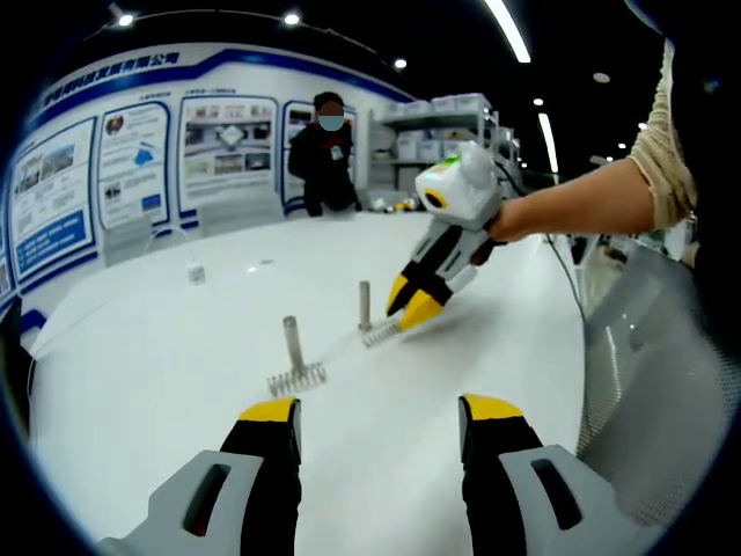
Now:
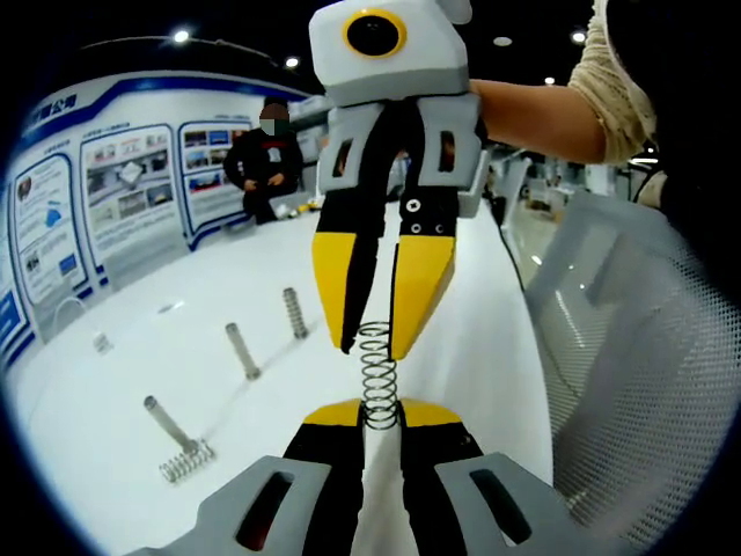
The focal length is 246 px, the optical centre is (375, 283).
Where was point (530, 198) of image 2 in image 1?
[610, 245]
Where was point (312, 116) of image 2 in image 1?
[415, 119]
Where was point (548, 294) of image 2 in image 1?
[600, 330]
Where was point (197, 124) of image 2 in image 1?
[303, 104]
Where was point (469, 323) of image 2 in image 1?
[536, 334]
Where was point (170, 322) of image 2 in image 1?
[275, 274]
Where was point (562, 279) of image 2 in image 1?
[614, 319]
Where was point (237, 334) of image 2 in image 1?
[368, 292]
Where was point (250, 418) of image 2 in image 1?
[361, 359]
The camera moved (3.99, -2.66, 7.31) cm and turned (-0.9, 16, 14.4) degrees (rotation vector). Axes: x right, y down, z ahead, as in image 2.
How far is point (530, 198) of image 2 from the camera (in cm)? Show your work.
Same point in image 1: (610, 245)
Lens distortion: too large to triangulate
Estimated depth ≈ 470.3 cm
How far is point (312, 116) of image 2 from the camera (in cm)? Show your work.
Same point in image 1: (415, 119)
Lens distortion: too large to triangulate
Estimated depth ≈ 220.2 cm
